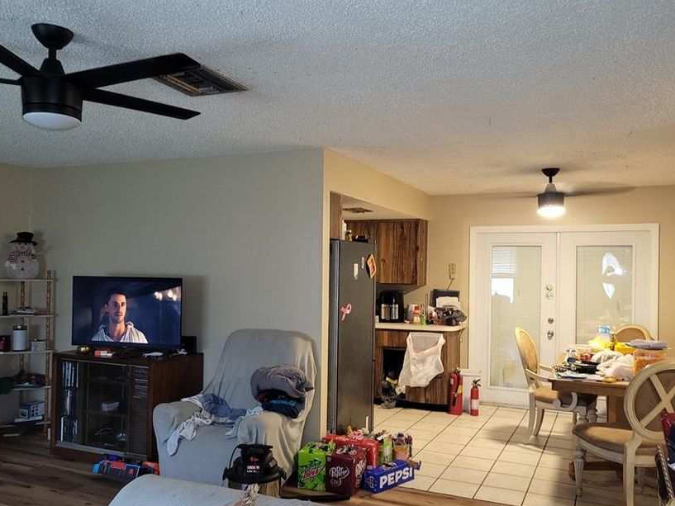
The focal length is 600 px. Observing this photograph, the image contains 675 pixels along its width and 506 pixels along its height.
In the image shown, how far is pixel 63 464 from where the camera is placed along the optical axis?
4.46 m

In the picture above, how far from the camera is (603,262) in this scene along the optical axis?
620 centimetres

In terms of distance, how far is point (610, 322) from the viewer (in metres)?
6.15

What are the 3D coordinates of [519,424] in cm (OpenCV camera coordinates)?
(177, 167, 579)

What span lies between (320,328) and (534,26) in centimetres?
266

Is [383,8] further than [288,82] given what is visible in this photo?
No

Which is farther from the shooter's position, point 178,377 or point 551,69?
point 178,377

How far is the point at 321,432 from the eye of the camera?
4359 millimetres

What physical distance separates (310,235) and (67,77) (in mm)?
2440

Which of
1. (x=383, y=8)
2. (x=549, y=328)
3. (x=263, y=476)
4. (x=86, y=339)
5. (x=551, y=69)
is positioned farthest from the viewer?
(x=549, y=328)

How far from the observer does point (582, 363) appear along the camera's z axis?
433 centimetres

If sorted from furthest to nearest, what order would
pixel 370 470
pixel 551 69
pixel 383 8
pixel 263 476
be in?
1. pixel 370 470
2. pixel 263 476
3. pixel 551 69
4. pixel 383 8

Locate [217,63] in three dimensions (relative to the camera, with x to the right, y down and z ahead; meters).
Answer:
(-0.53, -0.84, 2.67)

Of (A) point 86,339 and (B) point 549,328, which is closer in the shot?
(A) point 86,339

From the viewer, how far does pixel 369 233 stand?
6.97 m

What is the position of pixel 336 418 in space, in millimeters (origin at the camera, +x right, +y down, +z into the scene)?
(-6, 1245, 4481)

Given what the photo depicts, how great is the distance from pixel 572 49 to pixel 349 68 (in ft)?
3.10

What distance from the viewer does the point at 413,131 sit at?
385cm

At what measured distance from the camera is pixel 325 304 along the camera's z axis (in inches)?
172

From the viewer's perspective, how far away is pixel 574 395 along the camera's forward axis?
4.74m

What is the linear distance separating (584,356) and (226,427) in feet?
9.00

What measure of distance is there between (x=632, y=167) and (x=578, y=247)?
1451mm

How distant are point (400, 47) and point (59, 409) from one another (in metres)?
3.82
